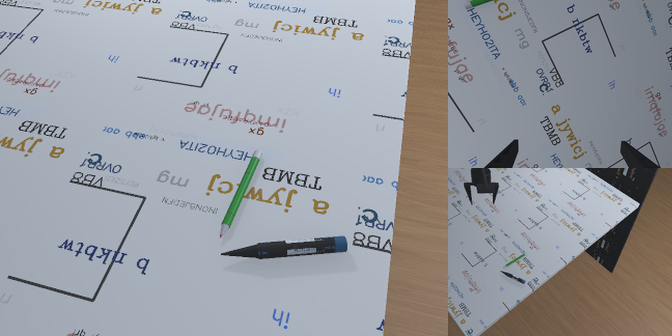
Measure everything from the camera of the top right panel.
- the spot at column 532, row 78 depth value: 32.5 centimetres
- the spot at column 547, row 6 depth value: 31.3 centimetres
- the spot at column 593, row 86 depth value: 35.4 centimetres
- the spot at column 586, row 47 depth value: 34.0 centimetres
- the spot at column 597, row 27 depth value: 33.9 centimetres
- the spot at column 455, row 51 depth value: 29.2 centimetres
